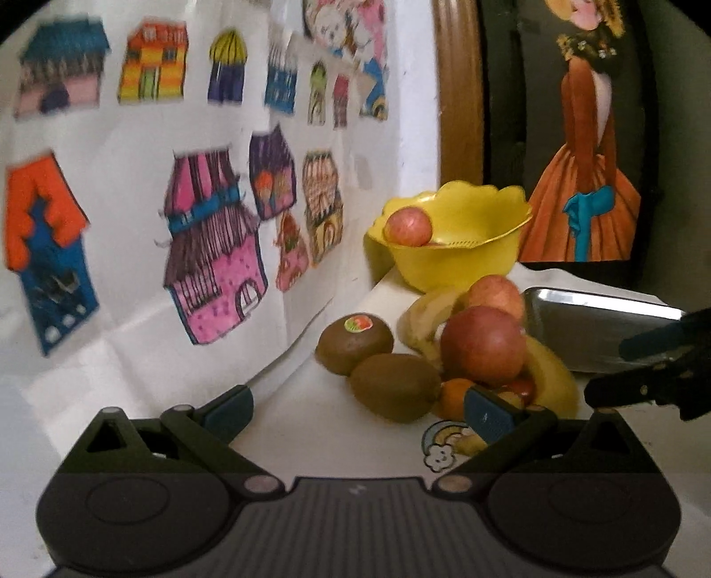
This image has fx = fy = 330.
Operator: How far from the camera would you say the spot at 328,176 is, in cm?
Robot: 30.0 cm
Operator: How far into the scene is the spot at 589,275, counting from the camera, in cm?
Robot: 88.3 cm
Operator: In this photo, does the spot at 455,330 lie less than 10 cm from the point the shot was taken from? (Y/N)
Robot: N
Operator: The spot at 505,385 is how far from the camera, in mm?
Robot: 229 mm
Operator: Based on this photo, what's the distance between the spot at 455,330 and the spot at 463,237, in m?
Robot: 0.297 m
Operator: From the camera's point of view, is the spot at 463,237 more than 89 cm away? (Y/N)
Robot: N
